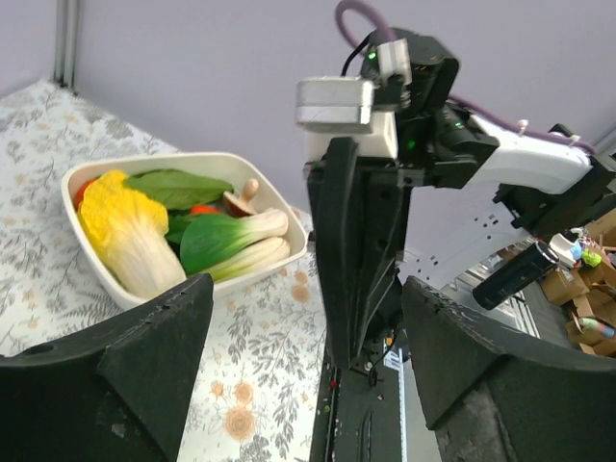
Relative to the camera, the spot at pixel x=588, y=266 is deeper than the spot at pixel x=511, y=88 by 2.476 m.
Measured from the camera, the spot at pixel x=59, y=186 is 0.611 m away.
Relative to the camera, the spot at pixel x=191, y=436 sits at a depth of 0.463 m.
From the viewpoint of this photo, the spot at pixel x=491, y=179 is 0.397 m away.
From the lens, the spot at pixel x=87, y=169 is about 0.562 m away.
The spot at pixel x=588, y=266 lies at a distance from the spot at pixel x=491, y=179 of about 3.568 m.
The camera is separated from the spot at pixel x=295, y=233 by 0.709 m.
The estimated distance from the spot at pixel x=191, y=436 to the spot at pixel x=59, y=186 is 0.449 m.
